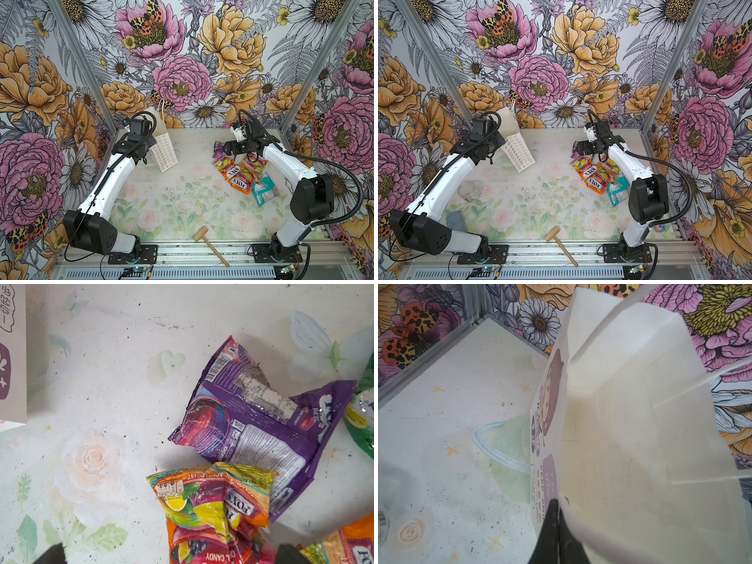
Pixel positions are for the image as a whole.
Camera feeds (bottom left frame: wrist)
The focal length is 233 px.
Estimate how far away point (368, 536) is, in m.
0.189
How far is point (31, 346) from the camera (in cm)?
37.8
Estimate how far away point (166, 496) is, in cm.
24.1
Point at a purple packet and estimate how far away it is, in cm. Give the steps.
Position in the image: (250, 420)
Edges: (193, 389), (320, 454)
Size in pixels = √((320 − 193)² + (454 − 389)²) = 143 px
True size ≈ 13.1 cm
Distance from the camera = focal length × true size / size in pixels = 233 × 13.1 / 143 = 21.3 cm
